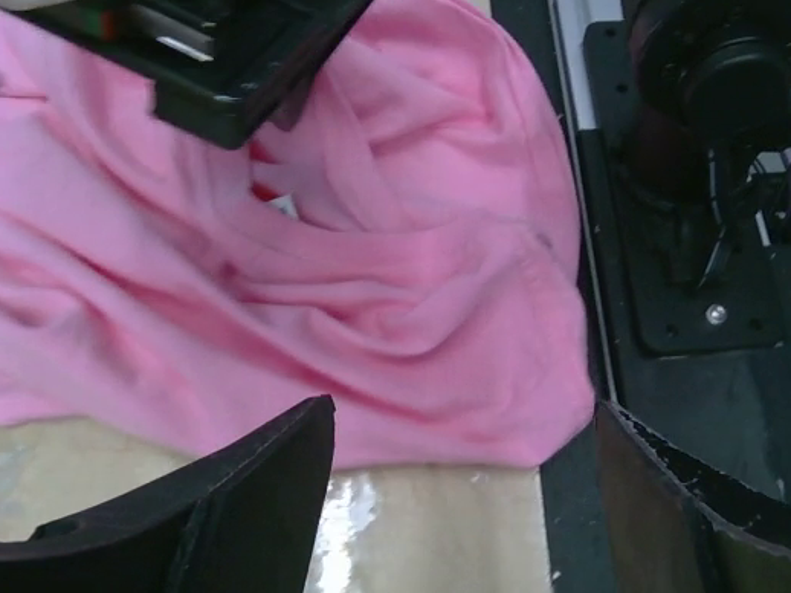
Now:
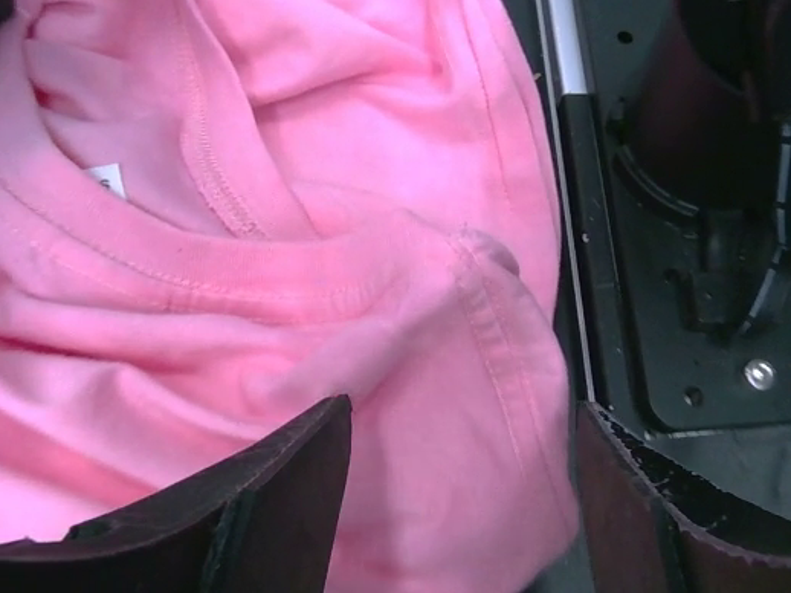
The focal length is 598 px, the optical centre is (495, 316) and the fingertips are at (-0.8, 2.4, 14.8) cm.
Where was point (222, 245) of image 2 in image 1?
[359, 239]
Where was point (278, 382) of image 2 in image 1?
[405, 318]
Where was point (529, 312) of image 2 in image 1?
[560, 273]
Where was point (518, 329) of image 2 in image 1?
[553, 282]
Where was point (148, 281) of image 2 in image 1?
[317, 266]
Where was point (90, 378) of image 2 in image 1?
[297, 314]
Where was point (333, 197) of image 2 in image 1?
[425, 204]
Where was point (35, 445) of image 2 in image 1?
[270, 353]
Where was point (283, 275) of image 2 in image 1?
[399, 255]
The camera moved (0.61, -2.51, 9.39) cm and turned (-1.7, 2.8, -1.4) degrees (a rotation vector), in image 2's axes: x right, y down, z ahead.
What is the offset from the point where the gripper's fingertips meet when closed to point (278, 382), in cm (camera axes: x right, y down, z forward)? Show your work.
Same point in image 1: (405, 318)
Lens distortion: small
Corrected for the turn = (405, 318) rotated by (1.7, -2.8, 1.4) degrees = (375, 298)
Parallax in x = 375 - 278 = 97 px
Pixels from centre = 375 - 495 = -120 px
Depth = (focal length * move right - pixels from centre * move ahead) / parallax = (598 * 0.61 - (-120) * 9.39) / 97 = (364.78 - (-1126.8)) / 97 = 1491.58 / 97 = 15.4 cm
Right of the camera = (x - centre x) * depth / focal length = (278 - 495) * 15.4 / 598 = -5.6 cm
Down from the camera = (y - centre y) * depth / focal length = (382 - 316) * 15.4 / 598 = 1.7 cm
Offset = (right, down, depth) - fingertips = (-5.6, 1.7, 15.4) - (-0.8, 2.4, 14.8) = (-4.8, -0.7, 0.6) cm
Between the fingers? maybe
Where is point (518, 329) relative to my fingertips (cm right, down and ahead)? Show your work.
Same point in image 1: (553, 282)
Lens distortion: small
Corrected for the turn = (553, 282) rotated by (1.7, -2.8, 1.4) degrees = (525, 265)
Parallax in y = 265 - 329 = -64 px
Pixels from centre = 265 - 316 = -51 px
Depth = (focal length * move down - pixels from centre * move ahead) / parallax = (598 * (-2.51) - (-51) * 9.39) / (-64) = (-1500.98 - (-478.89)) / (-64) = -1022.09 / (-64) = 16.0 cm
Right of the camera = (x - centre x) * depth / focal length = (518 - 495) * 16.0 / 598 = 0.6 cm
Down from the camera = (y - centre y) * depth / focal length = (329 - 316) * 16.0 / 598 = 0.3 cm
Offset = (right, down, depth) - fingertips = (0.6, 0.3, 16.0) - (-0.8, 2.4, 14.8) = (1.4, -2.1, 1.2) cm
Between the fingers? no
